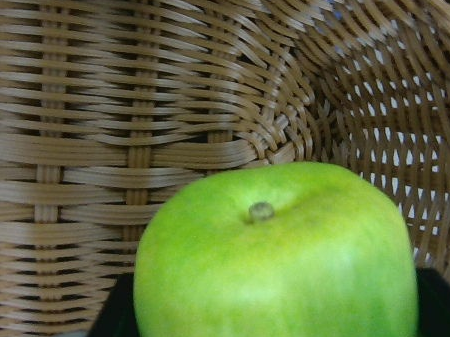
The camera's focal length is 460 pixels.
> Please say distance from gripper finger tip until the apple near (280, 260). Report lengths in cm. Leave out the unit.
5.0
